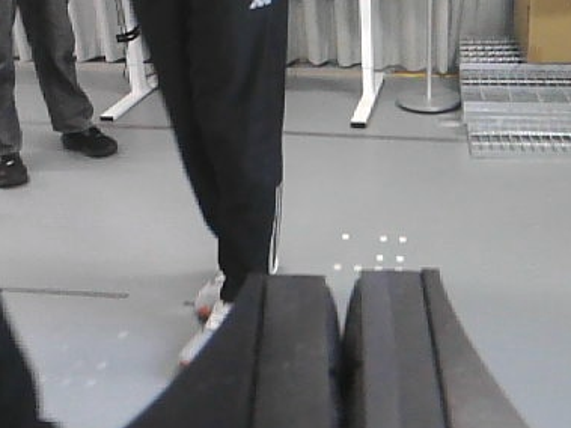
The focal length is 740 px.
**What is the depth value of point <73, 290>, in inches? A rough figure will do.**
76 in or so.

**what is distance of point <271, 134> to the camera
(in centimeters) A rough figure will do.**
Close to 146 cm.

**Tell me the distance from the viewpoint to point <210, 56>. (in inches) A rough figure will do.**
Point <210, 56> sits about 53 in away.

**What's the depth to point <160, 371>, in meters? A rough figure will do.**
It's about 1.60 m away.

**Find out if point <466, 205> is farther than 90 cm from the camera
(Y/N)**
Y

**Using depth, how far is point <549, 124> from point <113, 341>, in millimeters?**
About 1686 mm, straight-line.

